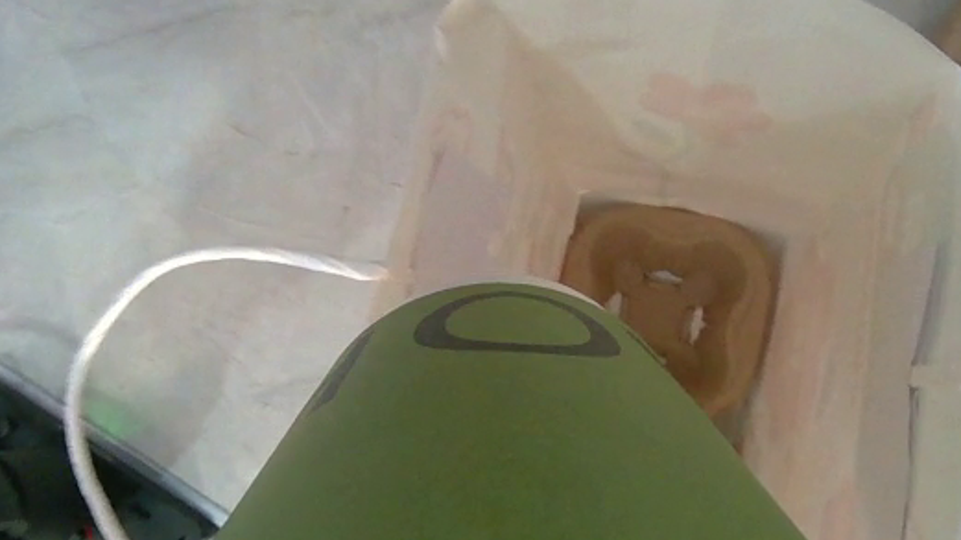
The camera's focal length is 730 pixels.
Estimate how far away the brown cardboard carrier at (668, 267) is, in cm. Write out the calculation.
True size ≈ 11.4 cm
Endpoints: (601, 205), (763, 356)
Apparent size = √((763 - 601)² + (356 - 205)²) = 221 px
Distance = focal length · true size / apparent size = 730 · 11.4 / 221 = 37.7 cm
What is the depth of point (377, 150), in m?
0.445
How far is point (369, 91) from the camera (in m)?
0.447
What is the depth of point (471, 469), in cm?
7.4
